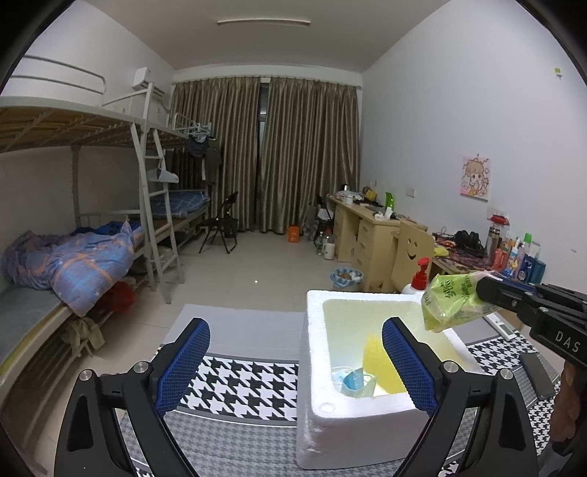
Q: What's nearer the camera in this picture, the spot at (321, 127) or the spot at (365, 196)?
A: spot at (365, 196)
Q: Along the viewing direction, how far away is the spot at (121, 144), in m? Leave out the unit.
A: 1.83
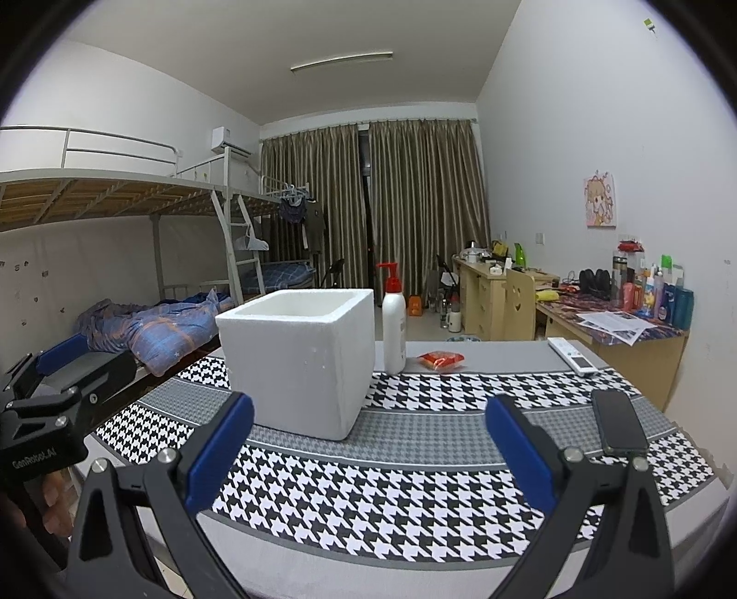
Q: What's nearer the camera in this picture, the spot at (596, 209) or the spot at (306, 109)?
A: spot at (596, 209)
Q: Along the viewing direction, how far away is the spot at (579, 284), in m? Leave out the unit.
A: 1.15
